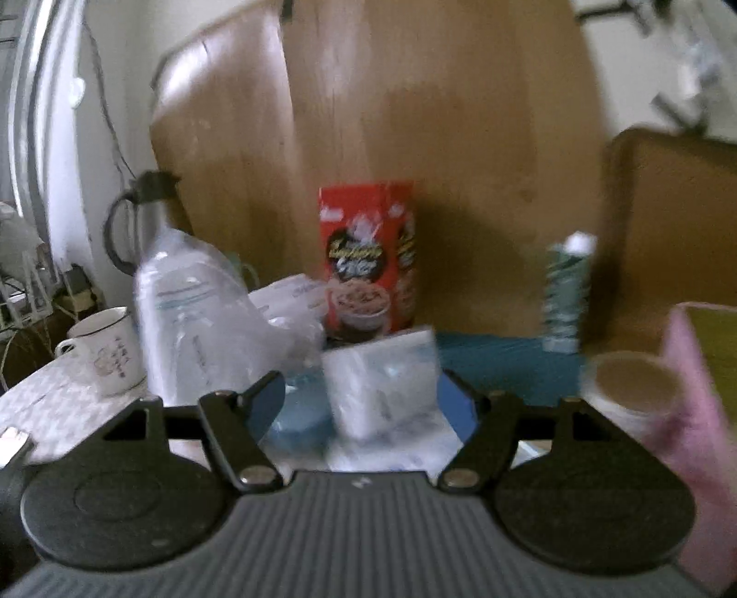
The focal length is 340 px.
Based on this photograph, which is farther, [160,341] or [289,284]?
[289,284]

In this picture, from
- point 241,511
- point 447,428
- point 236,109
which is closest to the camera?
point 241,511

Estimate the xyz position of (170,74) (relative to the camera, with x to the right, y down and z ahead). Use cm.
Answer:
(-36.7, -42.9, 48.4)

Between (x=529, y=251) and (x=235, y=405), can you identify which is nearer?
(x=235, y=405)

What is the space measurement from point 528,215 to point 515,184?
39 millimetres

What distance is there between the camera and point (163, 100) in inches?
20.03

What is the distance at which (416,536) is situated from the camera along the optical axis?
43 mm

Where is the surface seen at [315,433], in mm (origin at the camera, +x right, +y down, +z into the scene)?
(-30, 92, 215)

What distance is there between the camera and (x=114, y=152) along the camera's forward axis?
22.28 inches

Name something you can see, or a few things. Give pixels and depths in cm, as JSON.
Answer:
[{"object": "white soft packet", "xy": [383, 382], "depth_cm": 21.3}]

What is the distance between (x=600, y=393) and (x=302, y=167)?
17.49 inches

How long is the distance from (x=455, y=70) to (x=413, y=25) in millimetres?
82

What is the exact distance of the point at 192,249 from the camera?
19.8 cm

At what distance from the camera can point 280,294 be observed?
1.264 feet

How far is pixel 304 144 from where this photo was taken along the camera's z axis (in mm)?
444

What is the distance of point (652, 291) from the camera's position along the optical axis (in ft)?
0.955

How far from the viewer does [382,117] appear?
0.384 meters

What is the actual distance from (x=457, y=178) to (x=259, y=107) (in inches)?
12.34
